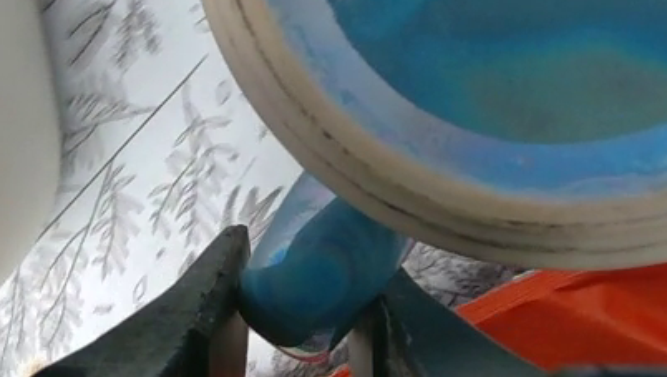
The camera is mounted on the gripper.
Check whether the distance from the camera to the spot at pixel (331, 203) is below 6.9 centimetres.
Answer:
No
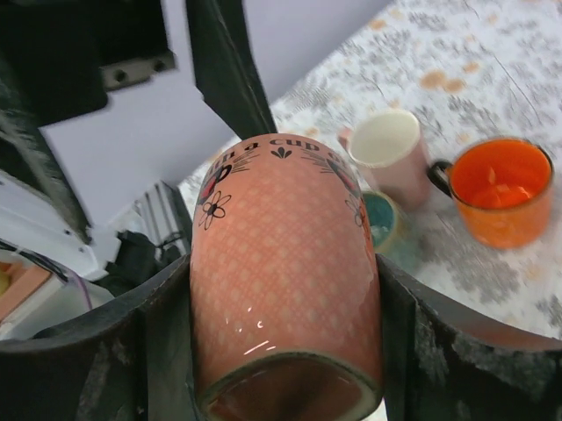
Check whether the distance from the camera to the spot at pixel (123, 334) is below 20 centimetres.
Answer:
Yes
